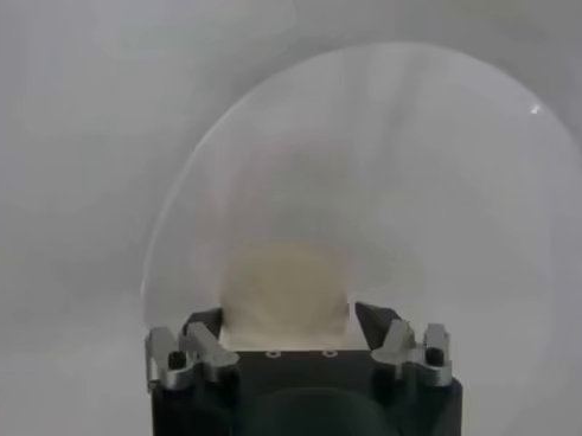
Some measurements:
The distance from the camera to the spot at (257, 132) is 21.9 centimeters.
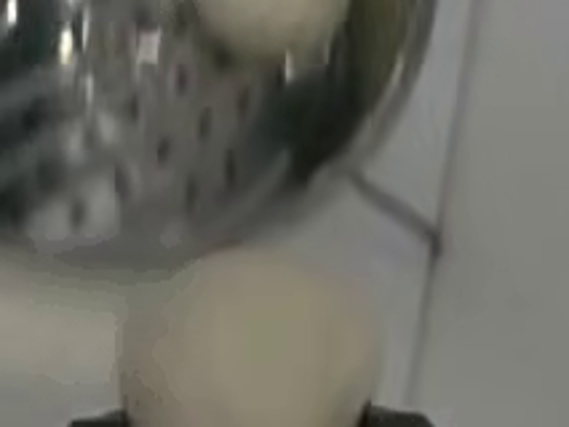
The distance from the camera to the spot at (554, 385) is 51.5 centimeters.
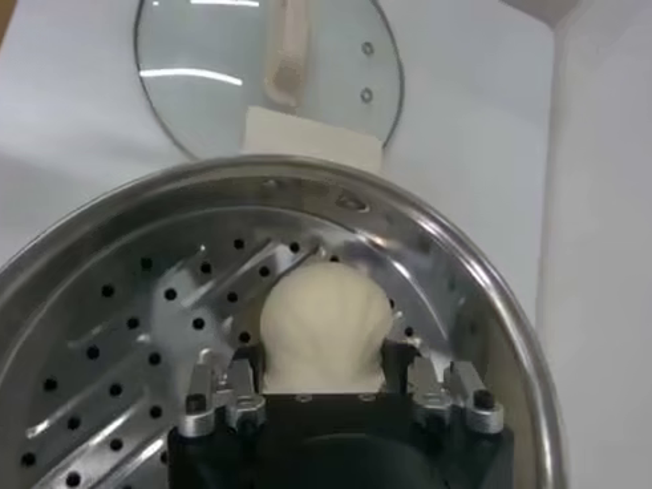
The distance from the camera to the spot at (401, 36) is 51.8 centimeters.
